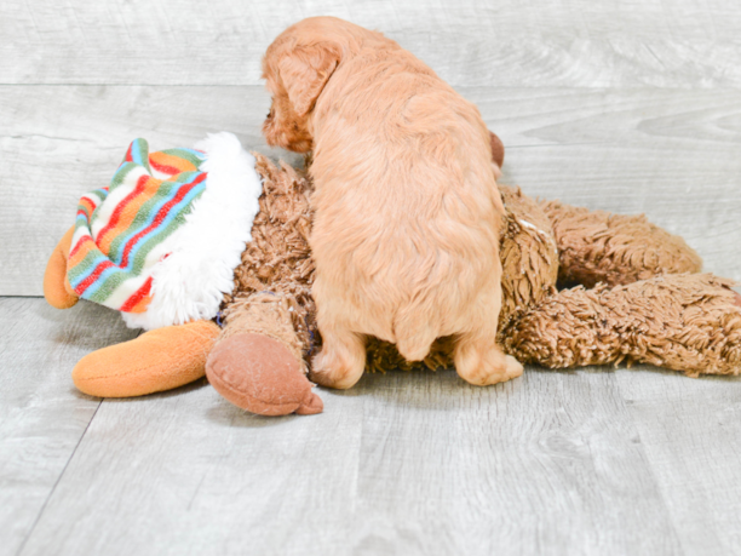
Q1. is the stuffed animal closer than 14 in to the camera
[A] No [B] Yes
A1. A

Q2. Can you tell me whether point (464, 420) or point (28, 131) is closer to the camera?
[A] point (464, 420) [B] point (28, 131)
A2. A

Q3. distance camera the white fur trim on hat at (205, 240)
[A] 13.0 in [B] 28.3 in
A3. B

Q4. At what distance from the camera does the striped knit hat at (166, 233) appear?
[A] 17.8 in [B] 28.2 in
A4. B

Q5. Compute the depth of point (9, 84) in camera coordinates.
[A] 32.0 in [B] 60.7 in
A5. A

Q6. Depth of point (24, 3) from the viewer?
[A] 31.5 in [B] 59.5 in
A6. A

